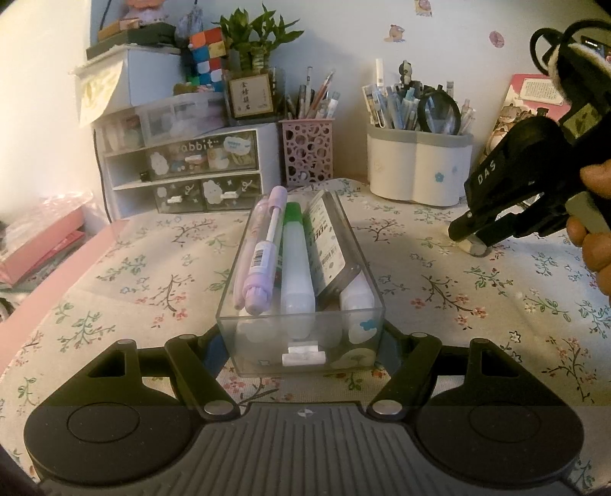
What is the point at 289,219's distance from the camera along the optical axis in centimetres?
17.9

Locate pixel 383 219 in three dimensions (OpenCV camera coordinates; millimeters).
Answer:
(83, -40, 292)

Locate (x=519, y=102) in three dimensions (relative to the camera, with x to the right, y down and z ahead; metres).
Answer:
(0.334, -0.240, 0.298)

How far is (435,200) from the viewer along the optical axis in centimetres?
30.1

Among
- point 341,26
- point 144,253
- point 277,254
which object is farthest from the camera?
point 341,26

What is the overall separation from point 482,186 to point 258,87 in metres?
0.295

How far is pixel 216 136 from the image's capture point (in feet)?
0.907

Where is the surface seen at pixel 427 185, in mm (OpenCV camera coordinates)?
(140, -82, 297)

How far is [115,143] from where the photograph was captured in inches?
10.69

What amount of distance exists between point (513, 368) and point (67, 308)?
11.42 inches

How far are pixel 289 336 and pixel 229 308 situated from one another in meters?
0.028

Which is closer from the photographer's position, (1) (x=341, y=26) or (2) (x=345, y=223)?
(2) (x=345, y=223)

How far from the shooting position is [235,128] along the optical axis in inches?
11.53

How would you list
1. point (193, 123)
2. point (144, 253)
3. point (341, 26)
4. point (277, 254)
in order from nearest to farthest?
1. point (277, 254)
2. point (144, 253)
3. point (193, 123)
4. point (341, 26)

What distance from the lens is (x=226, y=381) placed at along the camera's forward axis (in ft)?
0.426

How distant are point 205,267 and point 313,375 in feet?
0.424

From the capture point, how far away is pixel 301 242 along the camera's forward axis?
0.155 metres

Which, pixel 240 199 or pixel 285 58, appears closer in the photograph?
pixel 240 199

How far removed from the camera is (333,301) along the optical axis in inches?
4.90

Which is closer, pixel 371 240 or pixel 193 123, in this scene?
pixel 371 240

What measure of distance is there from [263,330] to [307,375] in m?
0.039

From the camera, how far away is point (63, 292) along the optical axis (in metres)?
0.197

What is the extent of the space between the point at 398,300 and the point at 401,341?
0.086 m
